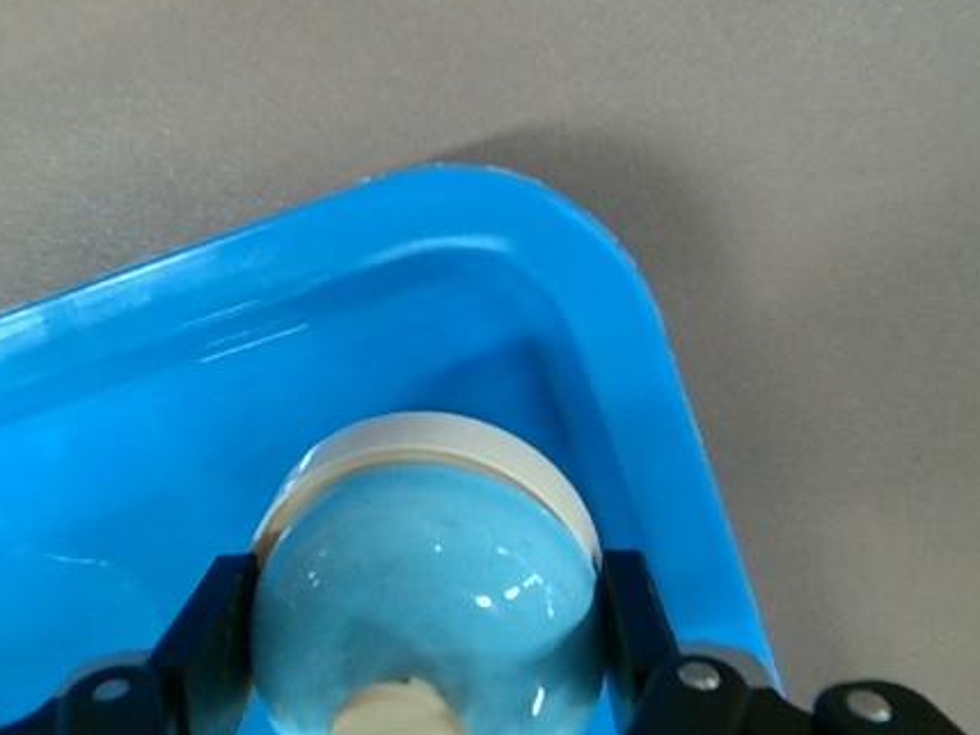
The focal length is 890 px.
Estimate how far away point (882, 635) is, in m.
0.190
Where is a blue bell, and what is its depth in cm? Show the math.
Pixel: (424, 619)
Opposite edges: (253, 612), (598, 612)
Size in pixels = 598 - 253 = 345 px
True size: about 5.4 cm
Depth = focal length * true size / size in pixels = 890 * 5.4 / 345 = 13.9 cm
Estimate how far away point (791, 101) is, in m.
0.170
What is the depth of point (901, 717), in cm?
10.1
